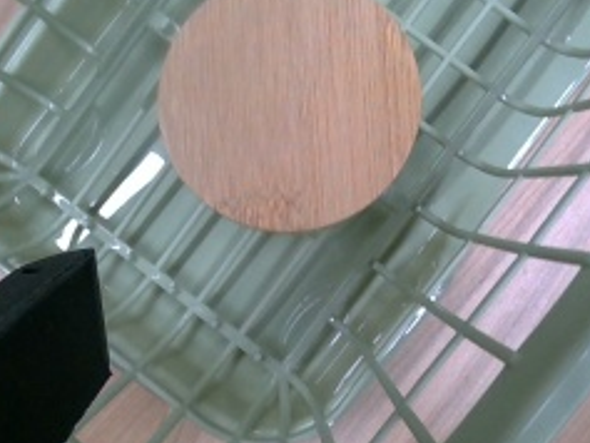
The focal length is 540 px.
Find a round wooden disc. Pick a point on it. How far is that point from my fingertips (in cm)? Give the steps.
Where the fingertips would meet: at (345, 277), depth ≈ 11.4 cm
Round wooden disc: at (290, 85), depth ≈ 13.9 cm
Forward = object depth − fingertip depth = 13.9 − 11.4 = 2.5 cm
Right of the fingertips ≈ -1.2 cm
Down from the fingertips ≈ -4.8 cm
Distance = √(forward² + right² + down²) = √(2.5² + (-1.2)² + (-4.8)²) = 5.5 cm
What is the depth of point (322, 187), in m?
0.14
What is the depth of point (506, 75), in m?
0.25
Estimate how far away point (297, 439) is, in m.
0.21
